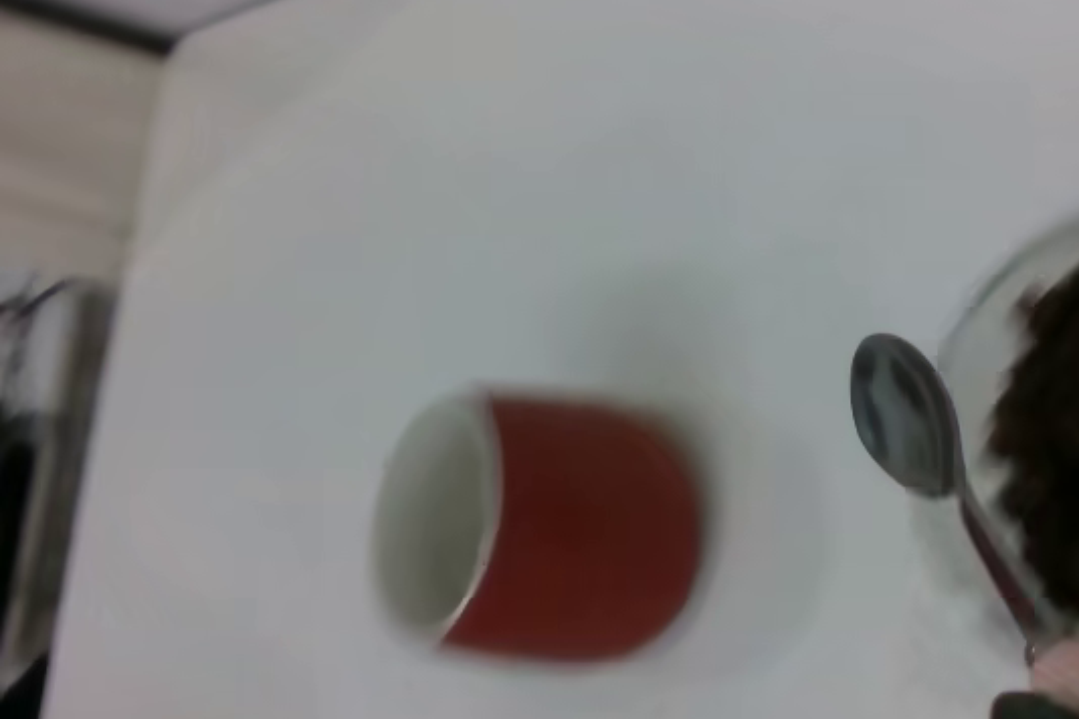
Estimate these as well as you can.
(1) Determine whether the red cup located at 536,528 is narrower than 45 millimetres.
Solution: nope
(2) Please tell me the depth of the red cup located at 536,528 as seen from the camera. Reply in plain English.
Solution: 378 millimetres.
